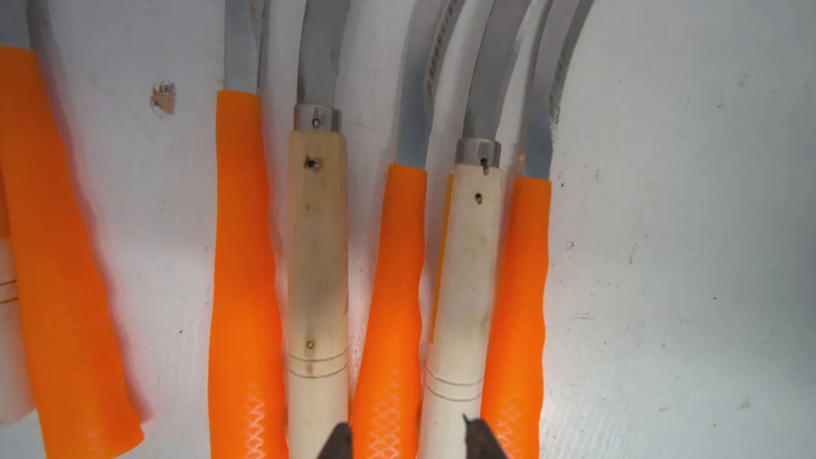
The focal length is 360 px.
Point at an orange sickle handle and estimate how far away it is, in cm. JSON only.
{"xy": [515, 385], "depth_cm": 13.9}
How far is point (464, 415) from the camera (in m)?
0.134
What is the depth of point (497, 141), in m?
0.142
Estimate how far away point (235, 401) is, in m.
0.134
